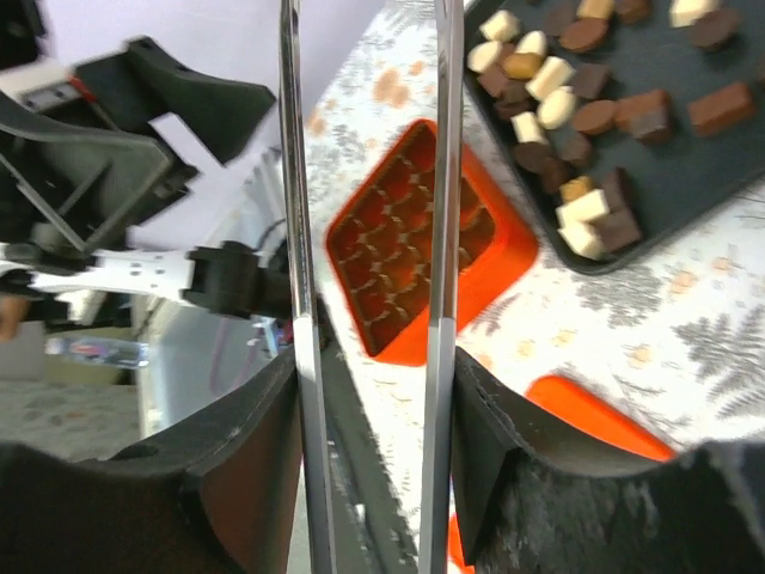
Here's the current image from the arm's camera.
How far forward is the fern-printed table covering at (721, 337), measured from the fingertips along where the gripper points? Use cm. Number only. 11.0
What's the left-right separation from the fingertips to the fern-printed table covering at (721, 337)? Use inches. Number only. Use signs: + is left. -8.8
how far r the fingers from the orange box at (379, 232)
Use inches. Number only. 16.0
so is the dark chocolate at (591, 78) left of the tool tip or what No.
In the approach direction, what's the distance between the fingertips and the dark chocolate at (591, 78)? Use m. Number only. 0.325
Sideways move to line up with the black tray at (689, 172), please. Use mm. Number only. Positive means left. -223
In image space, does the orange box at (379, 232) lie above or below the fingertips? Above.
